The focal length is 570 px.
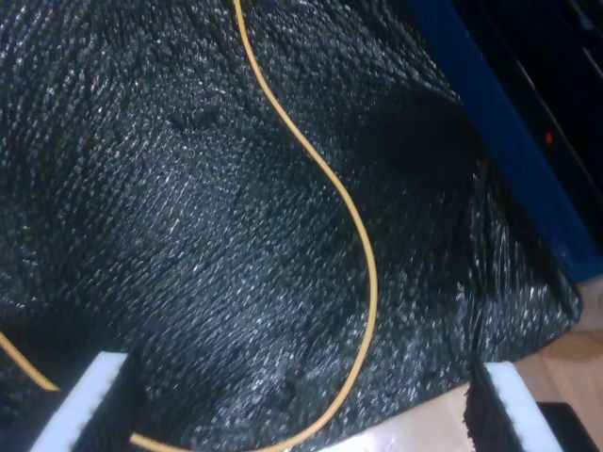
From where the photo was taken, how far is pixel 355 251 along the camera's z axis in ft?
1.682

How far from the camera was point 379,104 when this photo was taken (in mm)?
581

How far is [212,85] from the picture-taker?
1.888 ft

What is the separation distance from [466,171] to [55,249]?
381 mm

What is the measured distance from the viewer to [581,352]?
1.660ft

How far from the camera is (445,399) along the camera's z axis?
0.475 metres

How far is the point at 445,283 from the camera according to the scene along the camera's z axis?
1.639 feet

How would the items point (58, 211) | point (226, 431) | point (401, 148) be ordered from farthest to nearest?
point (401, 148)
point (58, 211)
point (226, 431)

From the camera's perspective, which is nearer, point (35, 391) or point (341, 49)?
point (35, 391)

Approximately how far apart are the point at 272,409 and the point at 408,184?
0.781ft

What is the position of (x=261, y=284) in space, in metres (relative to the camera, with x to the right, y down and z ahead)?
(-0.041, 0.053, 0.496)

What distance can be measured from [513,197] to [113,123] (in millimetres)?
384

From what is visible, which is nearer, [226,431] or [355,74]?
[226,431]

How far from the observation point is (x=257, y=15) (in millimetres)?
609

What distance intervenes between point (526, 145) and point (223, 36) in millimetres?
337

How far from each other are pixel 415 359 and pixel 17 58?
474 mm

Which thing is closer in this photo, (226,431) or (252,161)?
(226,431)

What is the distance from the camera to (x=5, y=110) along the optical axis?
54.9cm

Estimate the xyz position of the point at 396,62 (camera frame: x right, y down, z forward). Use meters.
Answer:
(0.091, -0.168, 0.600)

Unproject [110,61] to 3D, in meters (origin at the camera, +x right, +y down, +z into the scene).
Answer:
(-0.197, -0.162, 0.576)

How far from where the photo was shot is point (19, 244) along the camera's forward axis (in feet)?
1.651

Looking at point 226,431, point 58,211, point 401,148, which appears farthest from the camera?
point 401,148

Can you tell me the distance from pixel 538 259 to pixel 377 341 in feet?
0.535
